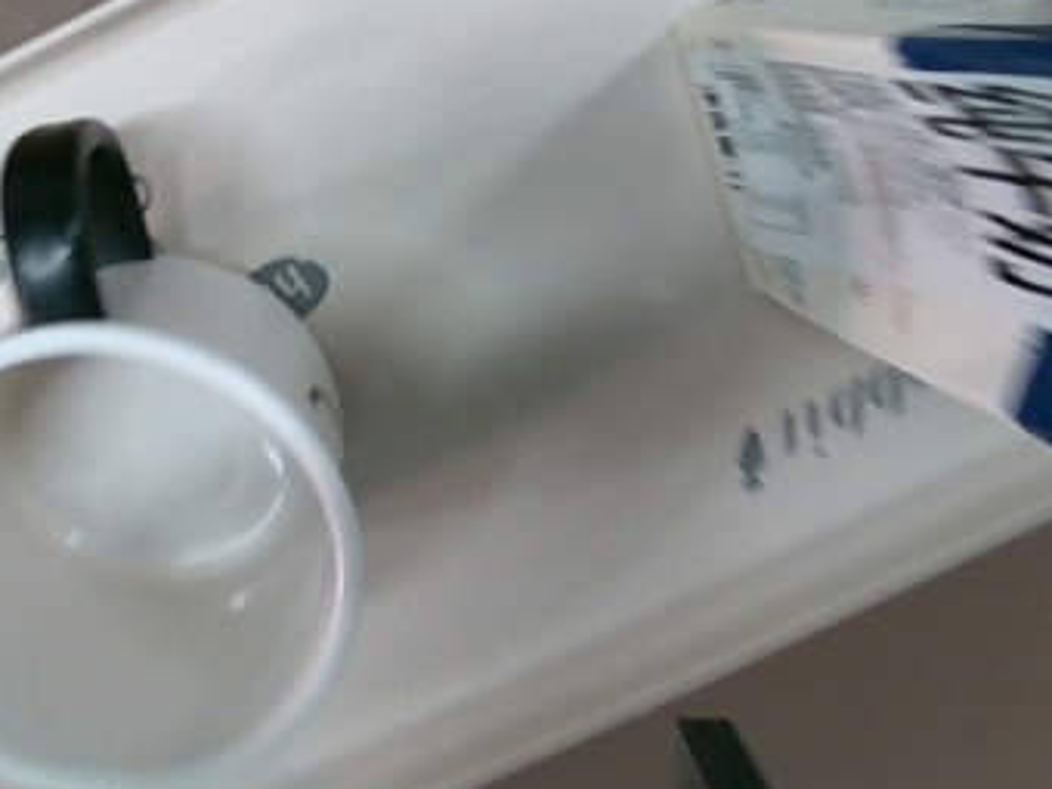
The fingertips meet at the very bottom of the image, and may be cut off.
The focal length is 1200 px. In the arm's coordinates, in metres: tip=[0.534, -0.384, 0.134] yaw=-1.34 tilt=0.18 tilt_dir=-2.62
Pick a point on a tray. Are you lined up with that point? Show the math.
Tray: pixel (629, 478)
Spot straight below the gripper: (329, 549)
Offset right in the image: about 0.077 m
Offset up in the image: about -0.025 m (measured parallel to the ground, though from here the point appears above the landing spot)
Image right, in the arm's axes = (cos(yaw), sin(yaw)) = (cos(-1.34), sin(-1.34)) = (0.229, -0.973)
Image up, in the arm's axes = (-sin(yaw), cos(yaw)) = (0.973, 0.229)
Move = offset right * image right + offset up * image up = 0.077 * (0.229, -0.973) + (-0.025) * (0.973, 0.229) = (-0.007, -0.081) m
New position = tip + move = (0.534, -0.384) + (-0.007, -0.081) = (0.527, -0.465) m
Length of the move = sqrt((-0.007)^2 + (-0.081)^2) = 0.081 m
Lined up (within 0.02 m)? 0.081 >= 0.02, so no
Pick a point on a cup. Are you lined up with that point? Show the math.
Cup: pixel (94, 549)
Spot straight below the gripper: (329, 549)
Offset right in the image: about -0.061 m
Offset up in the image: about -0.034 m
Image right, in the arm's axes = (cos(yaw), sin(yaw)) = (cos(-1.34), sin(-1.34)) = (0.229, -0.973)
Image up, in the arm's axes = (-sin(yaw), cos(yaw)) = (0.973, 0.229)
Move = offset right * image right + offset up * image up = -0.061 * (0.229, -0.973) + (-0.034) * (0.973, 0.229) = (-0.047, 0.052) m
New position = tip + move = (0.534, -0.384) + (-0.047, 0.052) = (0.487, -0.332) m
Length of the move = sqrt((-0.047)^2 + 0.052^2) = 0.070 m
Lined up (within 0.02 m)? 0.070 >= 0.02, so no
